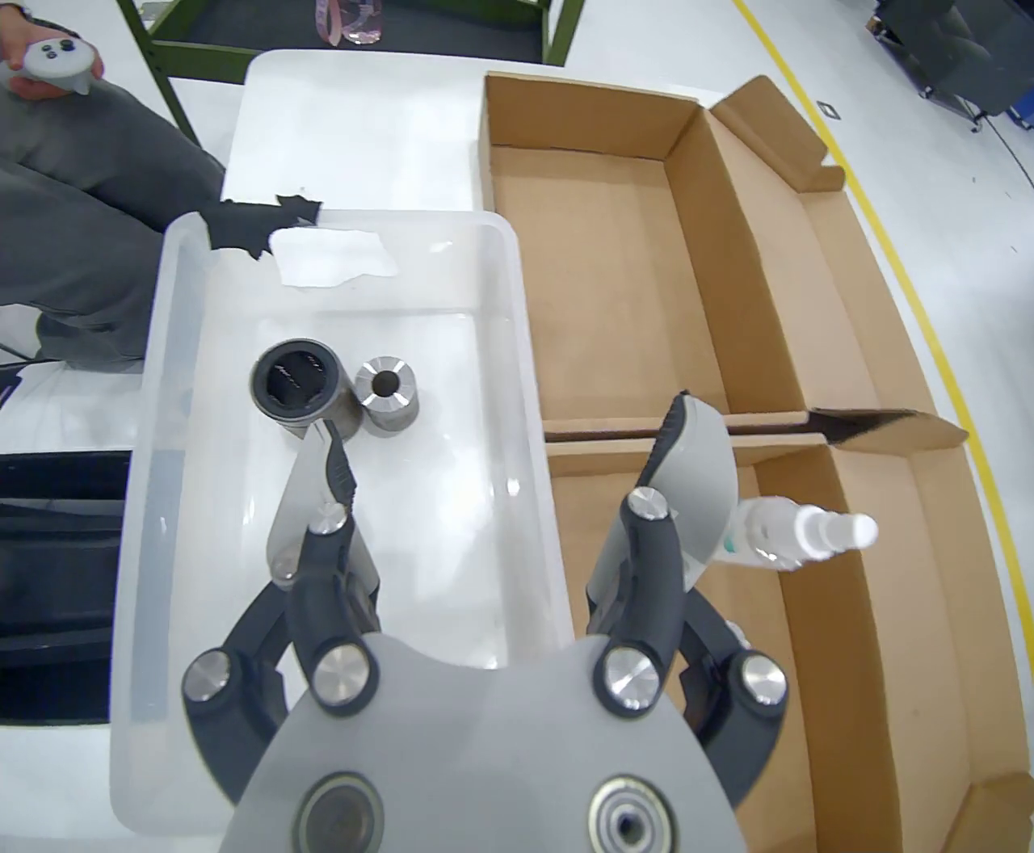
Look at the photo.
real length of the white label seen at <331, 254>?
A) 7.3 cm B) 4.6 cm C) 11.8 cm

A) 7.3 cm

